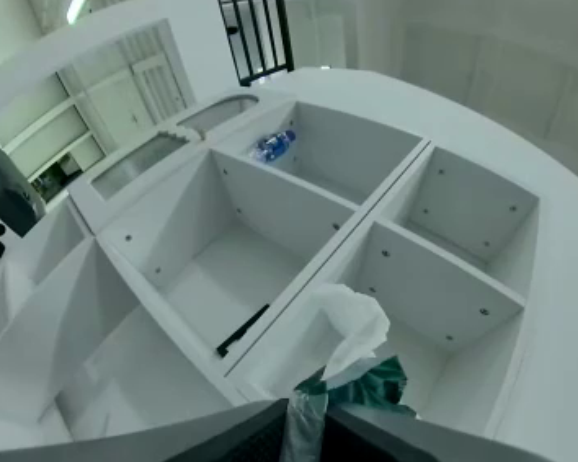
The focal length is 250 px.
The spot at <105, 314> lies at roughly 0.491 meters from the camera.
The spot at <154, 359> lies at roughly 0.496 meters from the camera.
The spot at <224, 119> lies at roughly 0.670 meters from the camera.
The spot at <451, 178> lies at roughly 0.508 meters from the camera.
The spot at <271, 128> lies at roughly 0.686 meters from the camera.
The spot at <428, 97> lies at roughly 1.296 meters from the camera.
